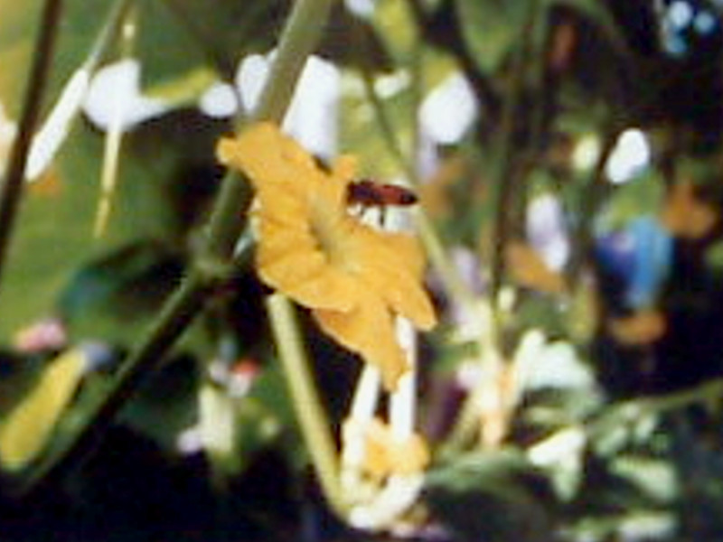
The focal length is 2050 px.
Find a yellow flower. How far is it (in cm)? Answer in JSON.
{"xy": [329, 247], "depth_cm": 51.4}
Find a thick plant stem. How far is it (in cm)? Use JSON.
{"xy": [119, 387], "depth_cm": 52.2}
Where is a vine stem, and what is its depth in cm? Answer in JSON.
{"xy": [306, 400], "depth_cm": 54.8}
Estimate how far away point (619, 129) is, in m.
0.599
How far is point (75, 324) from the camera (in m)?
0.537
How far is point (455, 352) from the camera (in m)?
0.576
